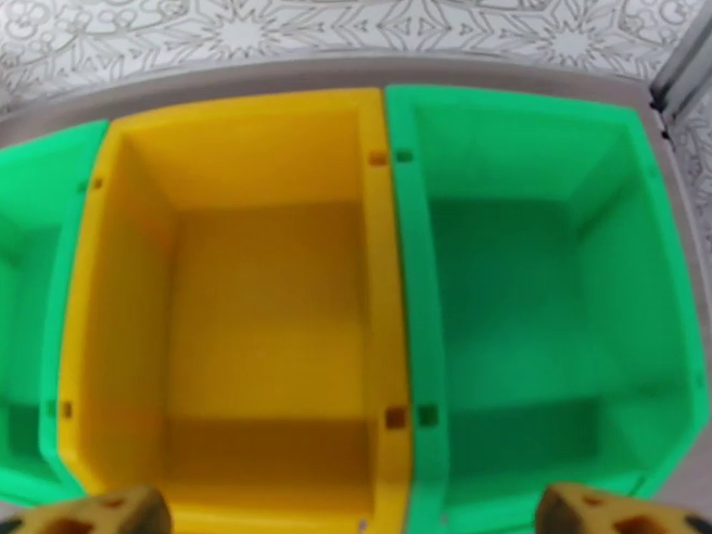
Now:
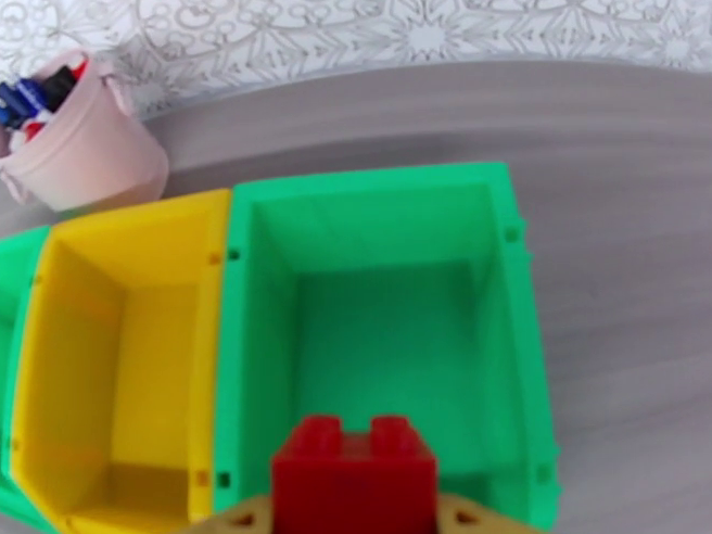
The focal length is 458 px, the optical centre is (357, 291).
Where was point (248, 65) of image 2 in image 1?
[73, 70]
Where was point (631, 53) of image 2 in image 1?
[504, 47]
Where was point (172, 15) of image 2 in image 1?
[2, 28]
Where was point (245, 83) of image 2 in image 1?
[75, 86]
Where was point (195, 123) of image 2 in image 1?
[20, 133]
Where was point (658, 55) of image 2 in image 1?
[543, 51]
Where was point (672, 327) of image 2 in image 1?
hidden
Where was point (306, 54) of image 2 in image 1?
[123, 57]
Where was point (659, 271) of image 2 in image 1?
hidden
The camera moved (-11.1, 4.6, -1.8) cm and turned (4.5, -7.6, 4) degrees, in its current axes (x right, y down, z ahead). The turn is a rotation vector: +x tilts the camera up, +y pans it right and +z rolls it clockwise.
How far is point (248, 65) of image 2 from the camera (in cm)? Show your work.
Same point in image 1: (73, 70)
Lens distortion: too large to triangulate
Depth by eye: about 33.2 cm
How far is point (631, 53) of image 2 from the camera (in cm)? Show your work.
Same point in image 1: (504, 47)
Lens distortion: too large to triangulate
Depth by eye: about 30.2 cm
